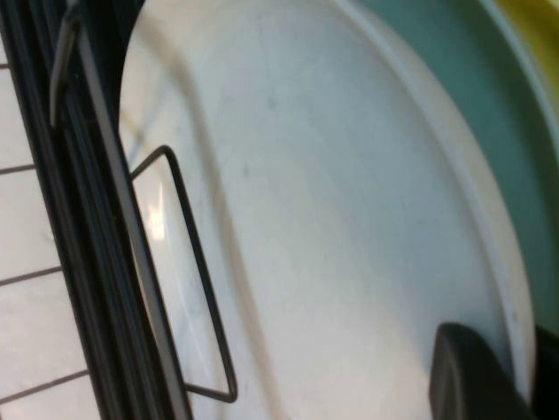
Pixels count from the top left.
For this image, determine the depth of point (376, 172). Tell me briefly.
It's roughly 0.147 metres from the lens.

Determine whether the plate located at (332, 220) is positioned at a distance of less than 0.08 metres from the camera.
no

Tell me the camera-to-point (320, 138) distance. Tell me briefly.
About 0.164 metres from the camera.

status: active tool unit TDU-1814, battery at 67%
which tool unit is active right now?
The active tool unit is TDU-1814.

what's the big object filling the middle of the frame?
a white plate

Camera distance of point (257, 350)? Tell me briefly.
0.217 metres.

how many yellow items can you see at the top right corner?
There is one yellow item there.

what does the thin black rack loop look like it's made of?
coated metal wire

